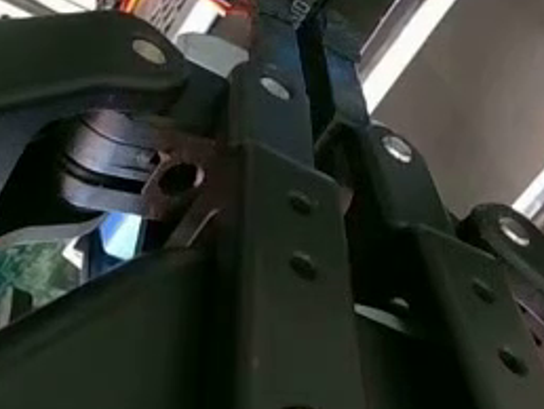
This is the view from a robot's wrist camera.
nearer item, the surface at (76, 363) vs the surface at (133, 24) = The surface at (76, 363).
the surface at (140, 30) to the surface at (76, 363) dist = 56 mm.
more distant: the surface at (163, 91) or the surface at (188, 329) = The surface at (163, 91).
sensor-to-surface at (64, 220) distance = 114 mm.
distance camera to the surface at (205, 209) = 100 mm.
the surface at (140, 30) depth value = 113 mm.
